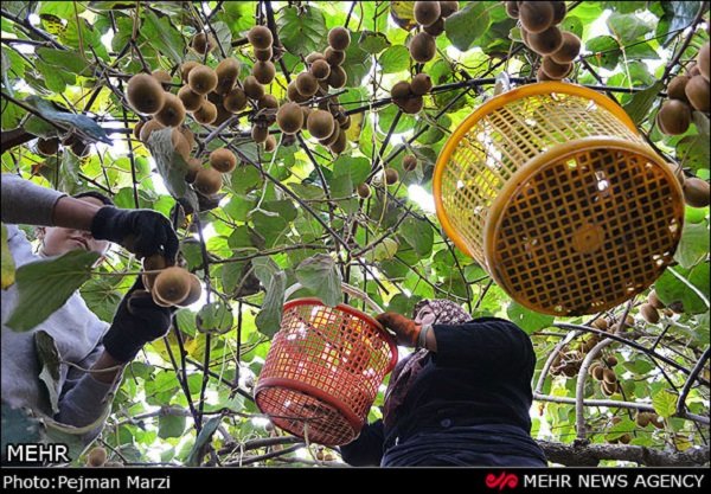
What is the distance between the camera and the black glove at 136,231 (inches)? 83.8 in.
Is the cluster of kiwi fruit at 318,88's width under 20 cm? Yes.
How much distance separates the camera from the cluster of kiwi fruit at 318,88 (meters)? 2.474 m.
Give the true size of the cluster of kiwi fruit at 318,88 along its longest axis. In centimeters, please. 23.5 cm.
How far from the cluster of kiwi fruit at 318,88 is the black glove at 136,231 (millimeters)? 563 mm.
